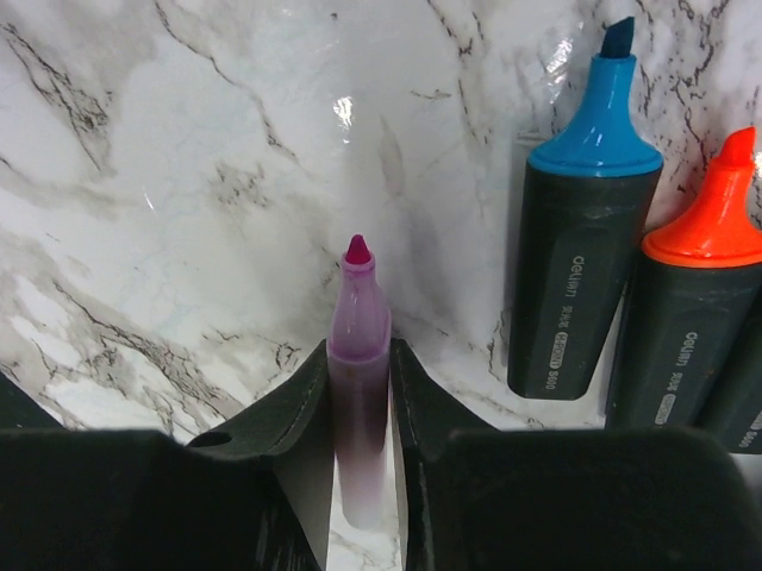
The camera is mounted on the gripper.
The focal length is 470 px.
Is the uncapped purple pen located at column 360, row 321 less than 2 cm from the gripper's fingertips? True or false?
false
